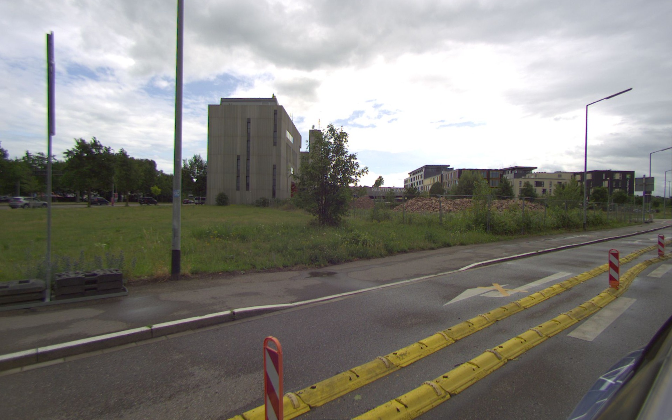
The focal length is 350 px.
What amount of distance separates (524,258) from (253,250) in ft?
26.0

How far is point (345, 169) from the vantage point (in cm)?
1752

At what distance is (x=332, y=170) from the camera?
711 inches

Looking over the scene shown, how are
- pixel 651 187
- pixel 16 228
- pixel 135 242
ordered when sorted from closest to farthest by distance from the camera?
pixel 135 242, pixel 16 228, pixel 651 187

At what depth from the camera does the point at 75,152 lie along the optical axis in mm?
52835

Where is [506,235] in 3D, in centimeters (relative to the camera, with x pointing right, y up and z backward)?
(820, -133, -1632)

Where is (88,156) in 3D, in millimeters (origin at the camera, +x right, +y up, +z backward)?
(-36549, 7221, -52330)

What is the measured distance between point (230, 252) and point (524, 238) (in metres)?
13.3

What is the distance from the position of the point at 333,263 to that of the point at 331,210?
9586 mm

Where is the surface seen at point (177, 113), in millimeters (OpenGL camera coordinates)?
(-2777, 1602, -6272)

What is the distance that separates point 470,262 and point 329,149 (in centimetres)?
1026

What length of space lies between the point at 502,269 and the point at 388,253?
303 cm

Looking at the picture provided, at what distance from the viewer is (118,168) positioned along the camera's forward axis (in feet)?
209

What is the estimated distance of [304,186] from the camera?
18.8 metres

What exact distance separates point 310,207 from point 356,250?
7403mm

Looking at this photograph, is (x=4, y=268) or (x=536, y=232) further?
(x=536, y=232)

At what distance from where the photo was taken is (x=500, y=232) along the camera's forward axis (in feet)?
53.8

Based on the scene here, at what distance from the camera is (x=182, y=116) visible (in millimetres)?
6295

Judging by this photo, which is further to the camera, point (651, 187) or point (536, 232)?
point (651, 187)

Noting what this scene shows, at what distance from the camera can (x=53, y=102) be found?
14.6ft

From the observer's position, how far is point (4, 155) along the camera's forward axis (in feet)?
212

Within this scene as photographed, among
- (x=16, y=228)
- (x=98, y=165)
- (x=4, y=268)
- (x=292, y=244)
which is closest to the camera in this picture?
(x=4, y=268)

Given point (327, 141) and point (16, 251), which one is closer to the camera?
point (16, 251)
